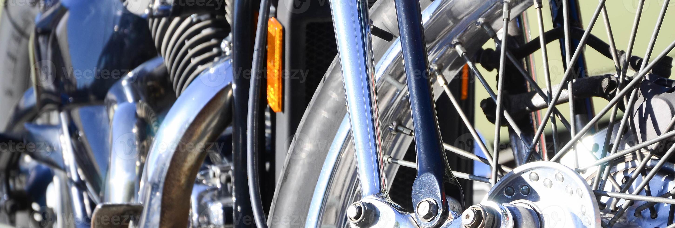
- depth order the spot at pixel (399, 107) vs the spot at pixel (217, 3) - farther: spot at pixel (217, 3)
- depth to the chrome spoke located at (488, 90) (cm): 91.6
- depth of the spot at pixel (247, 26) (cm): 113.0
- the spot at pixel (512, 188) distance from lens (cm): 80.7
